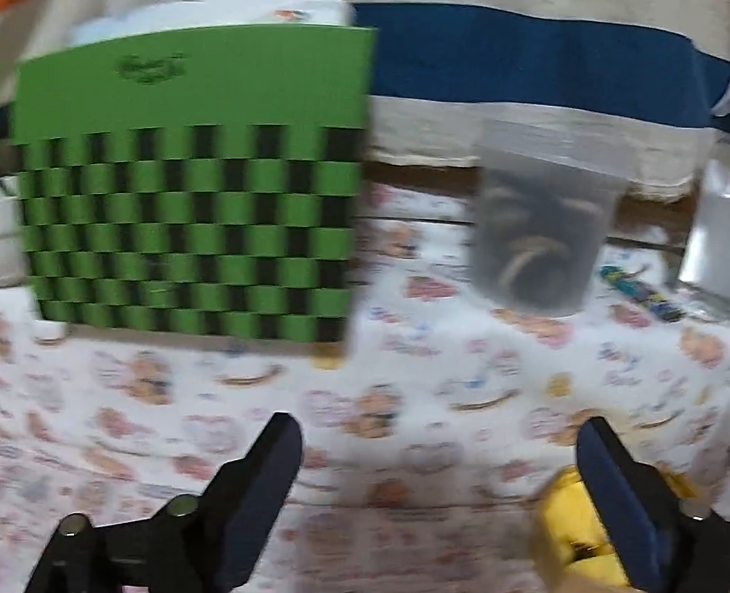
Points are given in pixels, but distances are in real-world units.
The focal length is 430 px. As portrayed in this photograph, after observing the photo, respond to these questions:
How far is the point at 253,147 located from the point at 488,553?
25.8 cm

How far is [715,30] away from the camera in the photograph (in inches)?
7.68

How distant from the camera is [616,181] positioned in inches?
7.58

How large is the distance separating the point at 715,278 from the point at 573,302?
6.10 inches

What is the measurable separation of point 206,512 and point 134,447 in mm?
213

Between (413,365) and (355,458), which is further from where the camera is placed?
(355,458)

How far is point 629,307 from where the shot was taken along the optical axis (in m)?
0.244

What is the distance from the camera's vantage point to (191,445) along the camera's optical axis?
0.779 ft

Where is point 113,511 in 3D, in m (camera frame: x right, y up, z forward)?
(-0.176, -0.139, 0.224)

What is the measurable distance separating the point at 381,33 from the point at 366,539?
1.034 feet

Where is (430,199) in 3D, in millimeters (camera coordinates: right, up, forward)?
(45, 69, 295)

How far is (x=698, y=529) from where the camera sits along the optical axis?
54 mm

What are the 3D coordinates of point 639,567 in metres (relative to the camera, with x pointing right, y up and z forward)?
(0.052, -0.054, 0.058)

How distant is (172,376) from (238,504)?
0.164m

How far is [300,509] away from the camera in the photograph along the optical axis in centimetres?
25.4

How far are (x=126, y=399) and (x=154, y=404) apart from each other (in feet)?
0.064

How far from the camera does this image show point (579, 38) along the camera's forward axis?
0.216 metres

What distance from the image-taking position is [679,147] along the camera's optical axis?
216mm

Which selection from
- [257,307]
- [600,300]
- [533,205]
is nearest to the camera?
[257,307]

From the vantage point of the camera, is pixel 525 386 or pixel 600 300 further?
pixel 600 300

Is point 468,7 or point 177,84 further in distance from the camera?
point 468,7

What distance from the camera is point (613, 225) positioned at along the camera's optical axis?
30.5 centimetres

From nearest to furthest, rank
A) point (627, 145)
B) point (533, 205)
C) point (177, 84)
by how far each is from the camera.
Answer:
point (177, 84) → point (533, 205) → point (627, 145)
